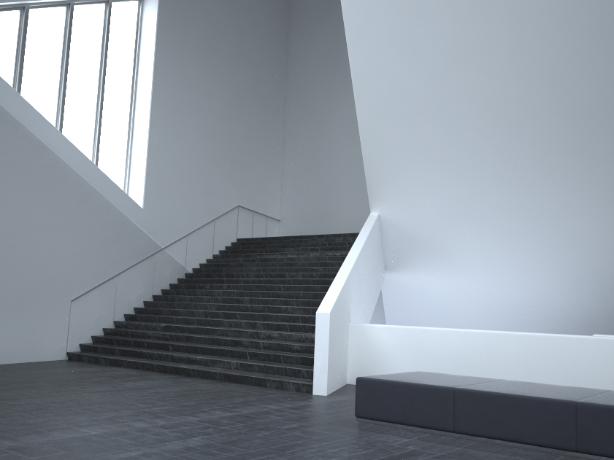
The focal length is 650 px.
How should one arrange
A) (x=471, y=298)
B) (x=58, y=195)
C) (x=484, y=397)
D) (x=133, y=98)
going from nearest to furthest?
(x=484, y=397), (x=58, y=195), (x=471, y=298), (x=133, y=98)

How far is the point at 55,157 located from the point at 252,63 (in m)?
10.4

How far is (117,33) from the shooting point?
54.7 feet

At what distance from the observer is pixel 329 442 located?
6.31m

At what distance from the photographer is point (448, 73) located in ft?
37.7

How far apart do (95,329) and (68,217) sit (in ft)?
8.82

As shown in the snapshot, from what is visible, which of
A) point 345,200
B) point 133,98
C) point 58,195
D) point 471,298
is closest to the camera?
point 58,195

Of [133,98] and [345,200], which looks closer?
[133,98]

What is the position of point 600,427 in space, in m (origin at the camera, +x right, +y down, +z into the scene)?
(2.53, 1.70, 5.58)

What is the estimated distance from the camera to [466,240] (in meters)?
14.5

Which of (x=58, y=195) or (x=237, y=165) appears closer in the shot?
(x=58, y=195)

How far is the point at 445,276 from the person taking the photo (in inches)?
629

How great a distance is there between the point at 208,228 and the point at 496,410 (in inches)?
569

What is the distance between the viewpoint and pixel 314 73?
2448cm

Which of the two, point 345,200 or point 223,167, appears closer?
point 223,167

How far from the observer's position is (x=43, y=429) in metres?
6.29

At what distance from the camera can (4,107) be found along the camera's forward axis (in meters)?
12.5

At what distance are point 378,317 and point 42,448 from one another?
16626 millimetres

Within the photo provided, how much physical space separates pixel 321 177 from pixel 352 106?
2.79 m

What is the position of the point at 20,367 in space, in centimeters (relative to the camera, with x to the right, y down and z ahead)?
(-528, 254, 1190)

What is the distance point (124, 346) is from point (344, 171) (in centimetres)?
1140

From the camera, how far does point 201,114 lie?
19.3m

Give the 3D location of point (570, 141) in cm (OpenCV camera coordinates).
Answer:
(446, -151, 1098)
